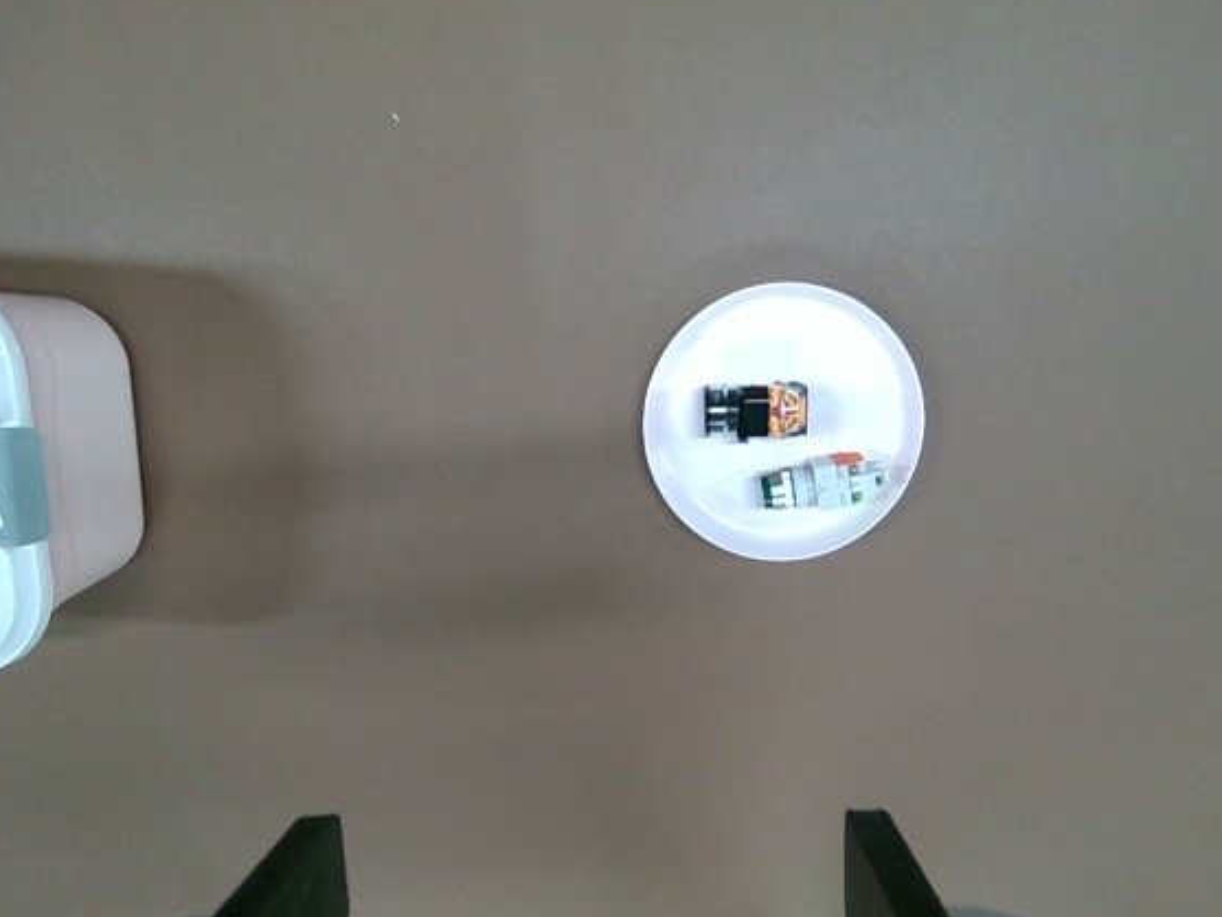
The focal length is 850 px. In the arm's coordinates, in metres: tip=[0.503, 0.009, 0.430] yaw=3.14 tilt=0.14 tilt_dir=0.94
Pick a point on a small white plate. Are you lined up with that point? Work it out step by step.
Small white plate: at (784, 330)
Spot straight below the gripper: (680, 462)
Gap right in the picture ≈ 0.069 m
Gap up in the picture ≈ 0.087 m
Picture right, in the arm's axes = (cos(yaw), sin(yaw)) = (cos(3.14), sin(3.14)) = (-1.000, 0.002)
Picture up, in the arm's axes = (-sin(yaw), cos(yaw)) = (-0.002, -1.000)
Move = gap right × picture right + gap up × picture up = 0.069 × (-1.000, 0.002) + 0.087 × (-0.002, -1.000) = (-0.069, -0.087) m
New position = tip + move = (0.503, 0.009) + (-0.069, -0.087) = (0.434, -0.078) m
Length of the move = √((-0.069)² + (-0.087)²) = 0.111 m
Lined up (within 0.02 m)? 0.111 ≥ 0.02, so no
